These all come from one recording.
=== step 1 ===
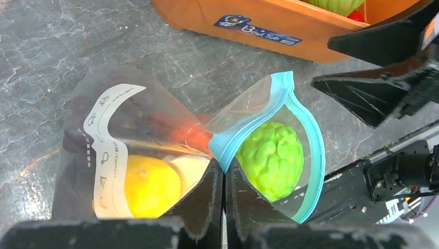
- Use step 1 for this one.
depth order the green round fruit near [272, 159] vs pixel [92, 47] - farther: Pixel [92, 47]
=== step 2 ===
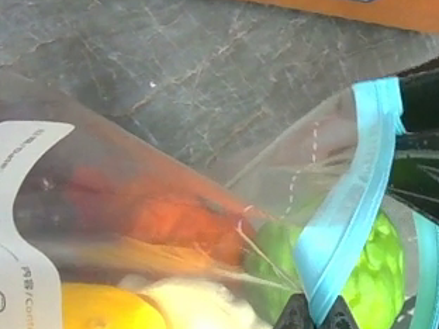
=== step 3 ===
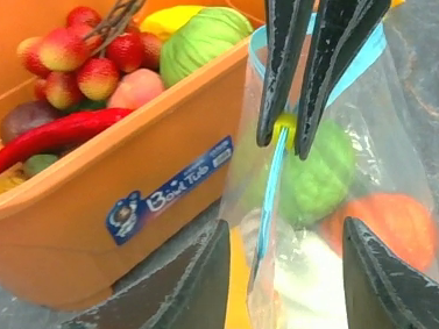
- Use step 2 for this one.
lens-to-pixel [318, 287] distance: 5.1 inches
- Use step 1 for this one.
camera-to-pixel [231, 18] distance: 13.6 inches
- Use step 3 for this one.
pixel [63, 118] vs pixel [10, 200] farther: Pixel [63, 118]
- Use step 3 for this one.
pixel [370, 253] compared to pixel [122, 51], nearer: Pixel [370, 253]
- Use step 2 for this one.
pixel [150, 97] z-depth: 15.6 inches
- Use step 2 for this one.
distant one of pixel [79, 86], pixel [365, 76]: Pixel [365, 76]
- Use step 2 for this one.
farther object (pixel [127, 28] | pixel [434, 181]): Pixel [127, 28]
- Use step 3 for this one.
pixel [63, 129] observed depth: 18.5 inches
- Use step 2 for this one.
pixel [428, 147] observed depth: 8.0 inches
